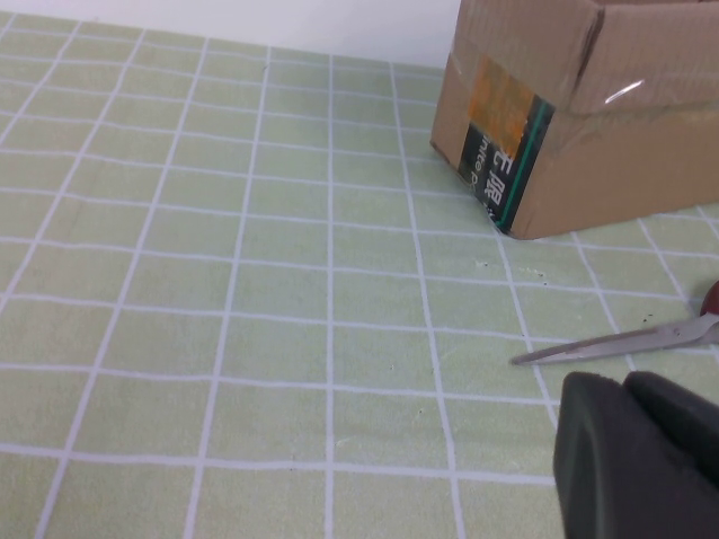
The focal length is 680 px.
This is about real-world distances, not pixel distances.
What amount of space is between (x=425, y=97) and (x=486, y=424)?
0.30 metres

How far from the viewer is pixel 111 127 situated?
0.42 metres

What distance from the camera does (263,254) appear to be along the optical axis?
0.35 m

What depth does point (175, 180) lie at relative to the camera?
0.39m

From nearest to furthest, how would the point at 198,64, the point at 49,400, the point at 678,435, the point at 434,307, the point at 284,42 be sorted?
the point at 678,435 → the point at 49,400 → the point at 434,307 → the point at 198,64 → the point at 284,42

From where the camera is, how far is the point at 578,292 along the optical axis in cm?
36.1

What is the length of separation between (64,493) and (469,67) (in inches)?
11.77

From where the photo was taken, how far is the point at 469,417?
0.942 ft

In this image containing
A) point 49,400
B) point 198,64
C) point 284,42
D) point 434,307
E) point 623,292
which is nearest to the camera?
point 49,400

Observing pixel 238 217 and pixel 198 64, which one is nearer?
pixel 238 217

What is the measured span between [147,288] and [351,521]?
14.9 cm

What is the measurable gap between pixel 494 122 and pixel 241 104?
0.18 meters

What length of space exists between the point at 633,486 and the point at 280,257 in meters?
0.29

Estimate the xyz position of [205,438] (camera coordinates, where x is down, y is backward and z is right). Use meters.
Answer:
(0.065, -0.263, -0.059)

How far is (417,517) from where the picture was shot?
0.25 metres

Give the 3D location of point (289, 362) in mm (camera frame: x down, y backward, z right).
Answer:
(41, -297, -31)

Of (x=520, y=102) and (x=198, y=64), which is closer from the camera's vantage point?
(x=520, y=102)

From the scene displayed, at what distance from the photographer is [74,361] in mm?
283

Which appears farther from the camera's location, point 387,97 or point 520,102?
point 387,97

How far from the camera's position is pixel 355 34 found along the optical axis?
54.2cm

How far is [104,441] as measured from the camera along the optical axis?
0.26m

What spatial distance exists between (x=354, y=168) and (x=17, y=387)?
23.3 cm

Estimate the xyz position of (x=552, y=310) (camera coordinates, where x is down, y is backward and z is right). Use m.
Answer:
(0.021, -0.347, 0.098)
